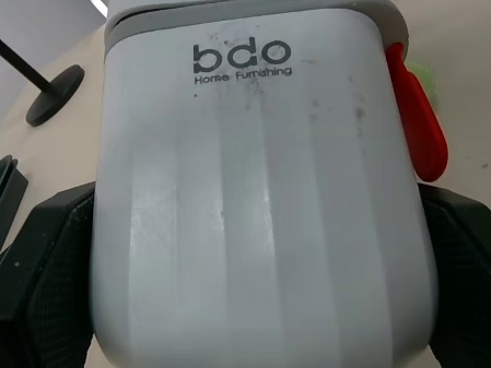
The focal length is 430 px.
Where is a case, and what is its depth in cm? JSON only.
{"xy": [259, 225], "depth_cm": 6.6}
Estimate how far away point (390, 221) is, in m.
0.07
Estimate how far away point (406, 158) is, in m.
0.08
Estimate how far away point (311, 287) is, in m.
0.06
